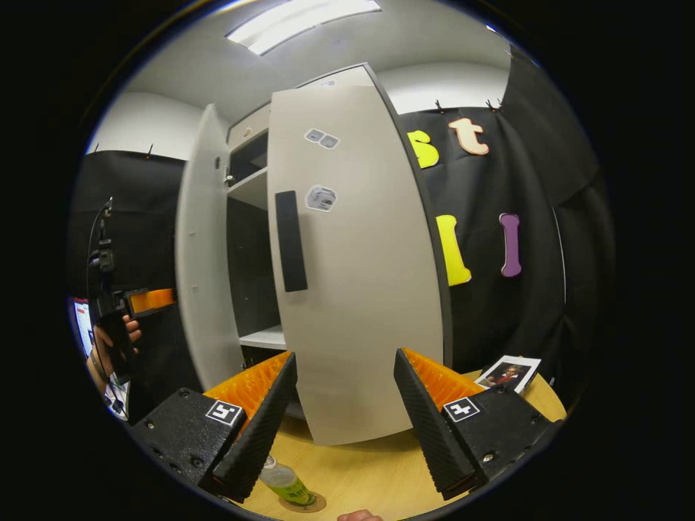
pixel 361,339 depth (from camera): 31 centimeters
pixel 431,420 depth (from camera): 7 centimeters
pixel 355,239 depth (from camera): 33 centimeters
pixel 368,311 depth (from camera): 31 centimeters
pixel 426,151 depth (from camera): 97 centimeters
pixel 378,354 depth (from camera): 30 centimeters
